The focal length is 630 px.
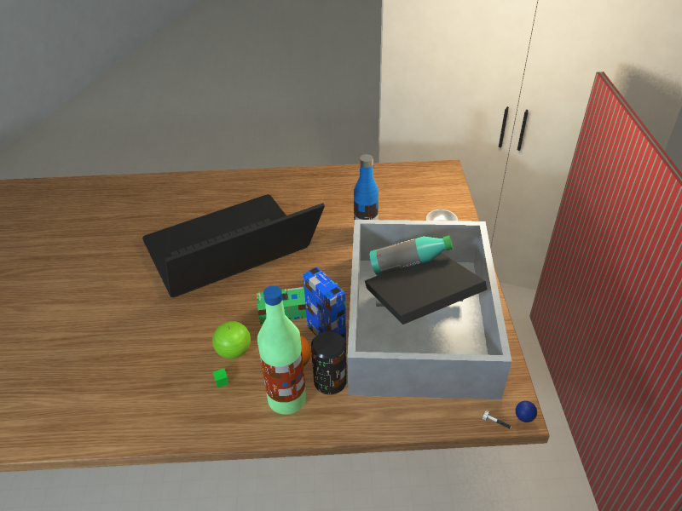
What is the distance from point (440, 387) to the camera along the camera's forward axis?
3.964 feet

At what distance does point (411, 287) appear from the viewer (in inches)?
50.16

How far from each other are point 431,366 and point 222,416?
1.352 feet

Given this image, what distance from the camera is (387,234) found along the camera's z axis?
4.786ft

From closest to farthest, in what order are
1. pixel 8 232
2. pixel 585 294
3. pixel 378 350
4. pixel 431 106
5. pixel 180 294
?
pixel 378 350, pixel 180 294, pixel 8 232, pixel 585 294, pixel 431 106

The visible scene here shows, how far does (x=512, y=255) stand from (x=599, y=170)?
716 millimetres

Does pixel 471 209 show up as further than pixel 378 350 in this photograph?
Yes

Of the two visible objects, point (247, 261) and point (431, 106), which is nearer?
point (247, 261)

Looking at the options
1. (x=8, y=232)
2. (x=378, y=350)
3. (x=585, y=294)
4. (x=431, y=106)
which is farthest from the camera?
(x=431, y=106)

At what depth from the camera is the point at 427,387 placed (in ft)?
3.97

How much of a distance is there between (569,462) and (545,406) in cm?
19.8

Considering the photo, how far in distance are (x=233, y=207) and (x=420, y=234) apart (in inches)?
20.64

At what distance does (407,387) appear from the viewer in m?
1.21

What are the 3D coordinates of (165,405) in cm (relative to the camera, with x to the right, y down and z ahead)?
(-34.4, 29.5, 123.0)

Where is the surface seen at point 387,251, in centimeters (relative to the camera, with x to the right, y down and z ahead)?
(10.0, -0.8, 135.3)

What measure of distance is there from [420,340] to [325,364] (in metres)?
0.26

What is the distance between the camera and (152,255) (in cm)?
153.4

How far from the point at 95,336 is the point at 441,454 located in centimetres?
110.4

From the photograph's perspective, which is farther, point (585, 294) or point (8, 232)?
point (585, 294)

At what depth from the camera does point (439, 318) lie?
4.518 ft

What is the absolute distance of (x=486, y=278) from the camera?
133.5cm

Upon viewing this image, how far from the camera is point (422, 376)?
1.19 m

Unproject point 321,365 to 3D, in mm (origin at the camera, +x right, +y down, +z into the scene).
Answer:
(-36, 207, 1177)
